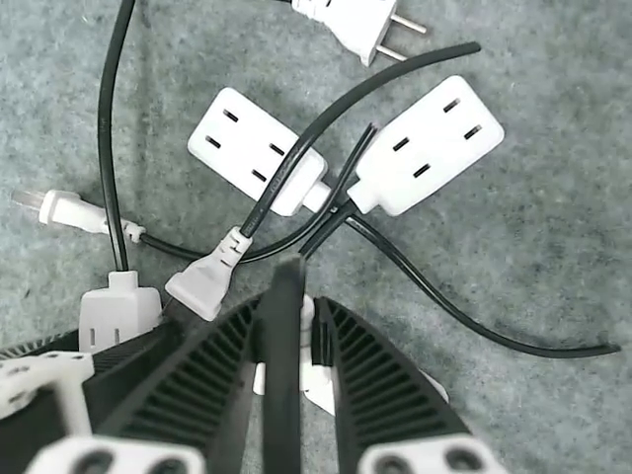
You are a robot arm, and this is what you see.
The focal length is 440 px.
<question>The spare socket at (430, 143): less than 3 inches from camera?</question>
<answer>no</answer>
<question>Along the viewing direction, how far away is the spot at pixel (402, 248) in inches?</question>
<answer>7.1</answer>
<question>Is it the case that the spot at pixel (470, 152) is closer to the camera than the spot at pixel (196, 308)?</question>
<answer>yes</answer>
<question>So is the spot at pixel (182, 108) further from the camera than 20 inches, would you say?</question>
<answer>no</answer>
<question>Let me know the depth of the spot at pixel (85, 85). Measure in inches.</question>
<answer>7.9</answer>
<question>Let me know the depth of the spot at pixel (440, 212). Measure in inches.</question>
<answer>7.0</answer>
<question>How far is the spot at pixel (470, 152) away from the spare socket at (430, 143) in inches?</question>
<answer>0.6</answer>
